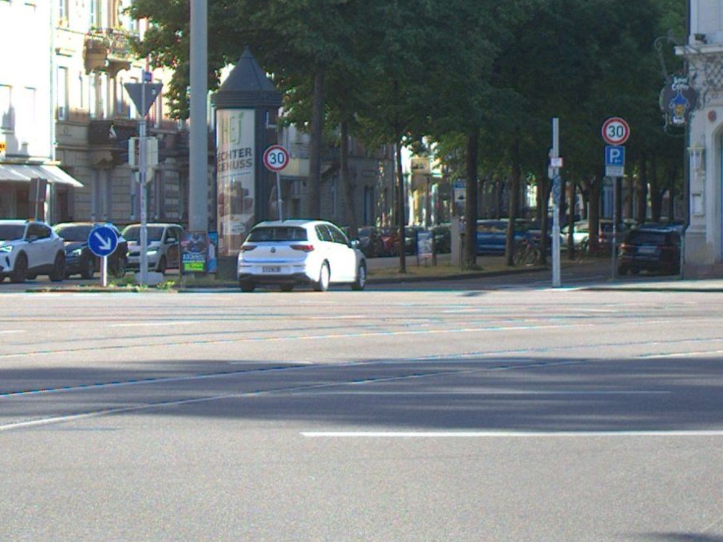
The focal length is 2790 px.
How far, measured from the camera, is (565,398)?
2023 centimetres

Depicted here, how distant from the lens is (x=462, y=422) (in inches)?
708

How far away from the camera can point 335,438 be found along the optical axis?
55.3ft

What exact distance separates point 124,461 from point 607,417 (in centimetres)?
455

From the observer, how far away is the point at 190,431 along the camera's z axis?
17.1 m

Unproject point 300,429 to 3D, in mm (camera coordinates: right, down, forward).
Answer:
(-388, 985, 17497)

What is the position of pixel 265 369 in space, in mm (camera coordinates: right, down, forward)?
(-790, 808, 22991)

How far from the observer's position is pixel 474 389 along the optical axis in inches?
821

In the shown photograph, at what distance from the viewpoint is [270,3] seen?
6807 cm

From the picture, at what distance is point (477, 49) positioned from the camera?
228 ft

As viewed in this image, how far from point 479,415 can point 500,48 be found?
57.5m

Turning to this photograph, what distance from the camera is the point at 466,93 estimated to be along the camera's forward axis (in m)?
78.2

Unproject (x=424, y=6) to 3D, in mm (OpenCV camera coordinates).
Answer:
(1532, -6450, 68378)

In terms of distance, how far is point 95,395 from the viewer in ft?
64.7
